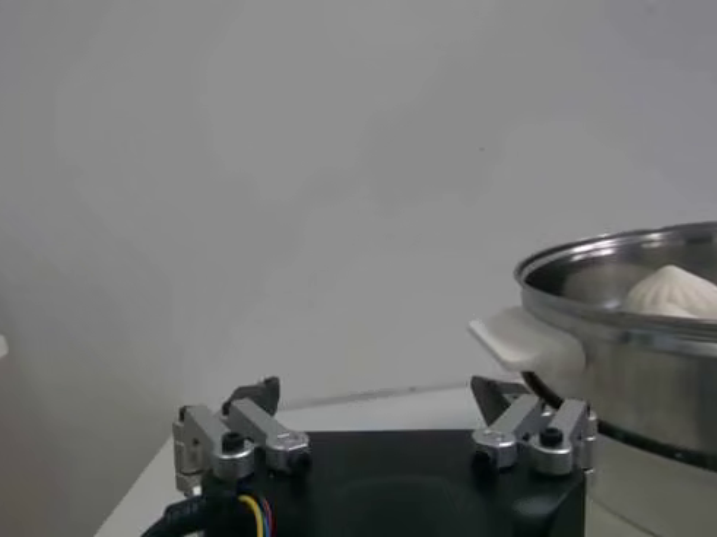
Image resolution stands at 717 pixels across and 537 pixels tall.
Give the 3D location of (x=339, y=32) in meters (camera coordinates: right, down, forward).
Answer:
(-0.024, -0.299, 0.609)

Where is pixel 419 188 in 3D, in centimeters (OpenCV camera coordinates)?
(8.2, -10.6, 64.6)

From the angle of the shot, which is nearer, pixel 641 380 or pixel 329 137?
pixel 641 380

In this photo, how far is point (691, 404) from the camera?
8.88 inches

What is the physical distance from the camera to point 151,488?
0.524 metres

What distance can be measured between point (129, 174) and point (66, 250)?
0.143m

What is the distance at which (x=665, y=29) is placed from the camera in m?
0.608

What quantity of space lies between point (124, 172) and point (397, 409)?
48.7 cm

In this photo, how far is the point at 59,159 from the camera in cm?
63.6

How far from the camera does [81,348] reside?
27.16 inches

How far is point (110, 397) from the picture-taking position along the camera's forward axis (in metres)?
0.705

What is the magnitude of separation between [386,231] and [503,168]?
17.6 centimetres

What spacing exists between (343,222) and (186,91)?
0.876 feet

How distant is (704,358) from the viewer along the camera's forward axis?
0.218 metres

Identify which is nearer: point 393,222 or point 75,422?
point 393,222

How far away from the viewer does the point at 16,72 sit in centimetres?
61.5

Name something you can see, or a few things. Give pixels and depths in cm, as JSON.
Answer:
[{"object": "steamer", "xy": [669, 365], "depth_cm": 22.9}, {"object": "baozi", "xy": [679, 294], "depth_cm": 37.5}]

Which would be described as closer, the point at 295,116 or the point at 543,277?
the point at 543,277
